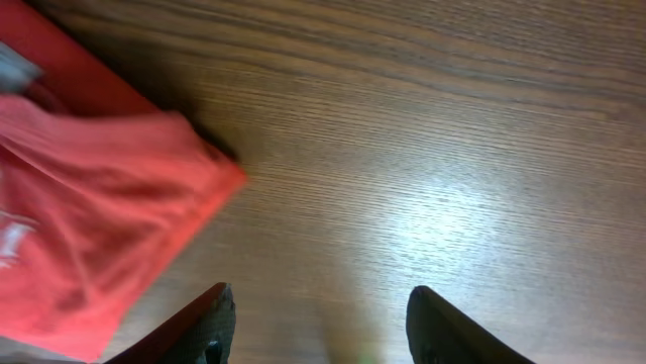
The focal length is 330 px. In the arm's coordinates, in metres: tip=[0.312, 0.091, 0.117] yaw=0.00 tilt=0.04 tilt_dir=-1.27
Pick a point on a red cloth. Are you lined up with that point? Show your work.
Red cloth: at (115, 181)
Spot straight below the gripper: (319, 146)
Gap right in the image ~ -0.125 m
Gap up in the image ~ -0.017 m
Image right, in the arm's axes = (cos(yaw), sin(yaw)) = (cos(0.00), sin(0.00)) = (1.000, 0.000)
Image up, in the arm's axes = (-sin(yaw), cos(yaw)) = (0.000, 1.000)
Move = gap right * image right + gap up * image up = -0.125 * (1.000, 0.000) + (-0.017) * (0.000, 1.000) = (-0.125, -0.017) m
New position = tip + move = (0.312, 0.091) + (-0.125, -0.017) = (0.187, 0.074) m
Length of the move = sqrt((-0.125)**2 + (-0.017)**2) = 0.126 m
Lined up (within 0.02 m)? 0.126 >= 0.02, so no
